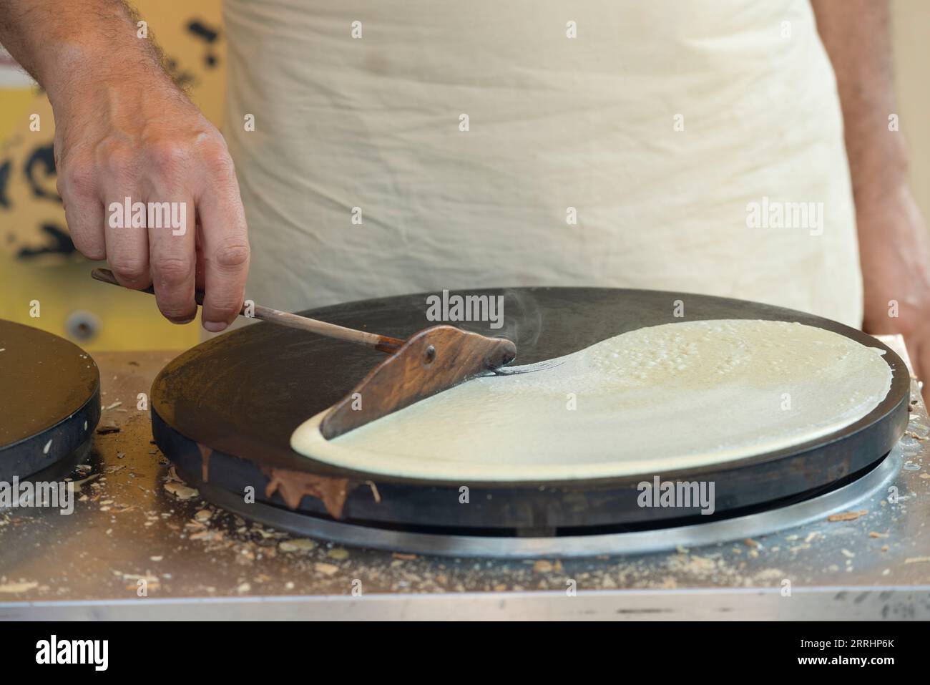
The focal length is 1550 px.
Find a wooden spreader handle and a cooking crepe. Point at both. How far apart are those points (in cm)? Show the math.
Wooden spreader handle: pixel (288, 319), depth ≈ 86.4 cm
Cooking crepe: pixel (626, 408), depth ≈ 83.6 cm
Offset across the image ≈ 19.1 cm
Depth offset = 86.4 - 83.6 = 2.8 cm
Total distance = √(offset across the image² + depth offset²) = √(19.1² + 2.8²) = 19.3 cm
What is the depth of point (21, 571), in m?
0.75
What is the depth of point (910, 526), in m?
0.77
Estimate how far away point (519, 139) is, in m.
1.12
